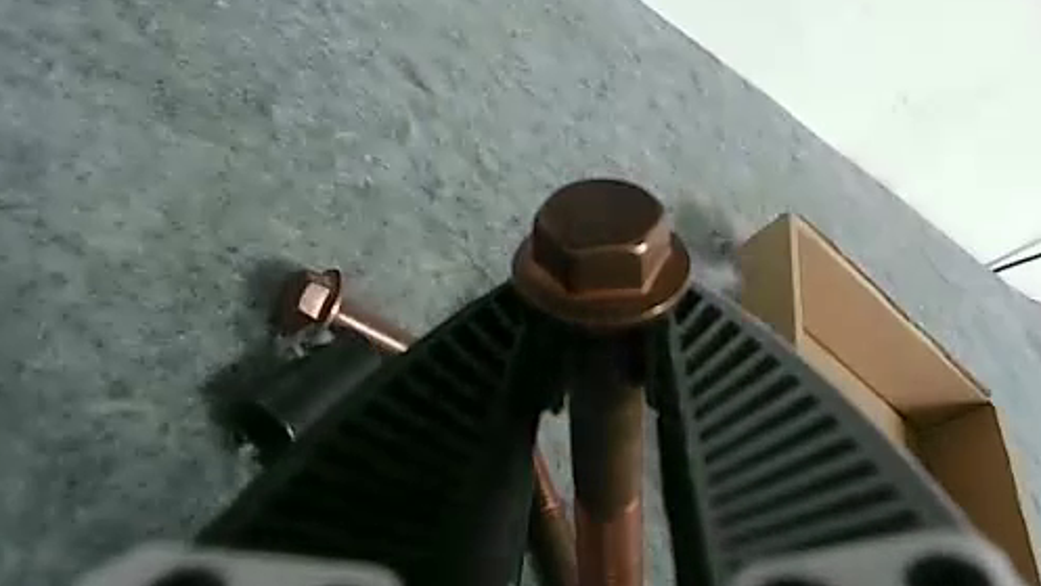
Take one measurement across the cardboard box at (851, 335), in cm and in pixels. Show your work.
True size: about 16.5 cm
Edge pixels: (752, 238), (1021, 501)
Size in pixels = sqrt((1021 - 752)^2 + (501 - 238)^2) = 376 px
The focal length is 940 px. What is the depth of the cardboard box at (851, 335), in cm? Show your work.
Depth = focal length * true size / size in pixels = 940 * 16.5 / 376 = 41.2 cm
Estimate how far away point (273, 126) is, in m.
0.27
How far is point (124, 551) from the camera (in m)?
0.18
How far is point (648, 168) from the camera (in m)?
0.42
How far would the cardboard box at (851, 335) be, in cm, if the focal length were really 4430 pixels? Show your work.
Depth = focal length * true size / size in pixels = 4430 * 16.5 / 376 = 194.4 cm
